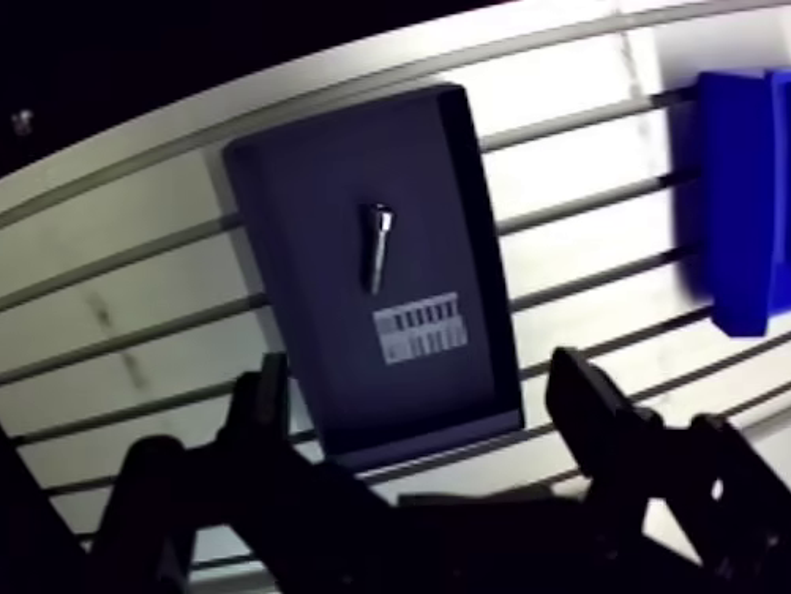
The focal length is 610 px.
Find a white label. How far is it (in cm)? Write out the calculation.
Pixel: (419, 332)
Edge pixels: (379, 340), (463, 317)
Size in pixels = sqrt((463 - 379)^2 + (340 - 317)^2) = 87 px
True size: about 5.1 cm
Depth = focal length * true size / size in pixels = 610 * 5.1 / 87 = 35.8 cm
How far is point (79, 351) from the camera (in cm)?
37.9
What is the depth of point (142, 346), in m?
0.368
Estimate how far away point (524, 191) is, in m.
0.327
